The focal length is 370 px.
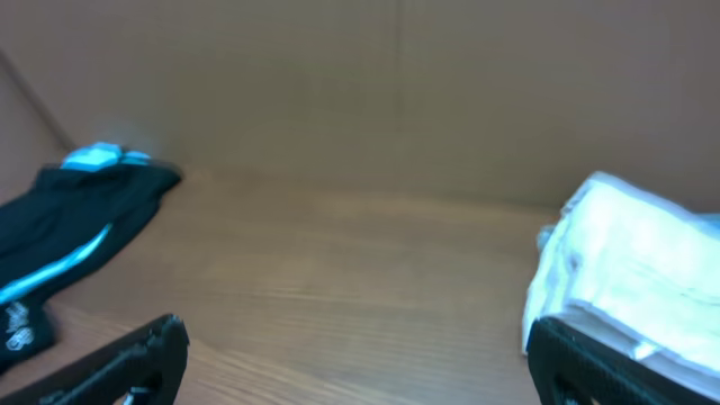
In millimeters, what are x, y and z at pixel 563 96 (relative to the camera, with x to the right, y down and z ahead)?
(284, -144, 499)

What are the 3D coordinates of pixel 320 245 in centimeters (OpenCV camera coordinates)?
(-5.9, 7.2, 58.7)

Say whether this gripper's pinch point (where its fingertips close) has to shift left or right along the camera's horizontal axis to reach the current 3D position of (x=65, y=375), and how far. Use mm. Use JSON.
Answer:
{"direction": "left", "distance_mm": 49}

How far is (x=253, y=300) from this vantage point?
1.660 ft

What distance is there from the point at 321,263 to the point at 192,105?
1.337 ft

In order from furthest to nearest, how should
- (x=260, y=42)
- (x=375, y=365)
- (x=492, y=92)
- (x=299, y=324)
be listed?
1. (x=260, y=42)
2. (x=492, y=92)
3. (x=299, y=324)
4. (x=375, y=365)

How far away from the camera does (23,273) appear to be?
1.810 feet

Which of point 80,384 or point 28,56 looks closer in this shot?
point 80,384

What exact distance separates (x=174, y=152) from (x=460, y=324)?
2.251ft

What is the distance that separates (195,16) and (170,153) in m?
0.342

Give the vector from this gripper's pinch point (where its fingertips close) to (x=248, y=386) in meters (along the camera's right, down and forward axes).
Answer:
(-0.122, 0.173, 0.312)

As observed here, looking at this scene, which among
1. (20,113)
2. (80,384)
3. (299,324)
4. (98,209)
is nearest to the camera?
(80,384)

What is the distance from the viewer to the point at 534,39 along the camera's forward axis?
46.3cm

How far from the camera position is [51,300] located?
0.529 meters

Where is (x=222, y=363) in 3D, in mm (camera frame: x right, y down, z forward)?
(-160, 194, 432)

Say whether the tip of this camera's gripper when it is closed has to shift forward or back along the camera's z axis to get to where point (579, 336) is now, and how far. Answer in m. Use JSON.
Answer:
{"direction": "back", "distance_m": 0.018}

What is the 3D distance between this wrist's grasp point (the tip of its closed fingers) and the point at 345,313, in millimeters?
400

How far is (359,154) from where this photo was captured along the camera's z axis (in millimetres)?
659

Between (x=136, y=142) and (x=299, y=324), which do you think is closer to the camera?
(x=299, y=324)

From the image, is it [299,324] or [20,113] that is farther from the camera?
[20,113]

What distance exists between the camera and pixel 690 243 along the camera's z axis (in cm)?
41.5

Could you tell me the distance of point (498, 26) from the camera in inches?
18.27

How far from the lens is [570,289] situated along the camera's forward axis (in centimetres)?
38.4

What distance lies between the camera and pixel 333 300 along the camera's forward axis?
0.497 metres

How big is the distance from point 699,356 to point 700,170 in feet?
1.082

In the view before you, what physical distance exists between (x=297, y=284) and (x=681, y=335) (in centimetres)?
42.8

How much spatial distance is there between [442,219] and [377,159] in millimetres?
157
